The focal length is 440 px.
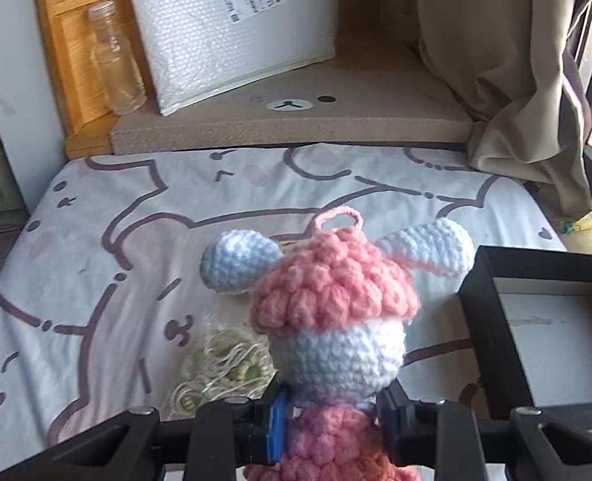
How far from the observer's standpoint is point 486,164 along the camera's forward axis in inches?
24.08

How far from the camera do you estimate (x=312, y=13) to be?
75.2 cm

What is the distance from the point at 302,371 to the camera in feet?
0.389

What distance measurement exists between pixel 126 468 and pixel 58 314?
0.411 meters

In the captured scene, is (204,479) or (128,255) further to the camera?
(128,255)

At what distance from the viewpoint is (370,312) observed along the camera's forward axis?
0.381 ft

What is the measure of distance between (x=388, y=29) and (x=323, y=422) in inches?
42.52

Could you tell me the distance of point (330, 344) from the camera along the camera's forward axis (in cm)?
11.6

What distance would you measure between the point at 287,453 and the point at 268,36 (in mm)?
727

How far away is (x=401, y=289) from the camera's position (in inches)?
4.84

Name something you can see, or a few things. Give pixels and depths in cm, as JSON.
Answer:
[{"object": "crochet doll", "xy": [334, 321], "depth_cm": 11.5}, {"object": "open black box", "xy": [560, 345], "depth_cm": 38.6}]

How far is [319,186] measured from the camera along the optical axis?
56.7 cm

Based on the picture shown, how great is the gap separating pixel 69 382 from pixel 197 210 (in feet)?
0.848

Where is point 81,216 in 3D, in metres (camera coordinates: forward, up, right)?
(0.527, 0.036, -0.282)

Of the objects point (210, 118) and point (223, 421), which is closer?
point (223, 421)

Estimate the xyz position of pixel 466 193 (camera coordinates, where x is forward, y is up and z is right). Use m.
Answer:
(0.572, 0.069, 0.235)

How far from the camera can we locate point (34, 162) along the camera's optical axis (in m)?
0.647

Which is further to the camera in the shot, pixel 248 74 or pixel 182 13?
pixel 248 74
